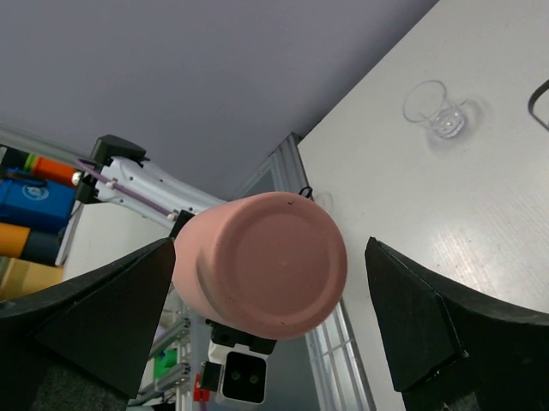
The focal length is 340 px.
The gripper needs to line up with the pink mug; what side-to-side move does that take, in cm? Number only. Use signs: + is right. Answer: -0.3
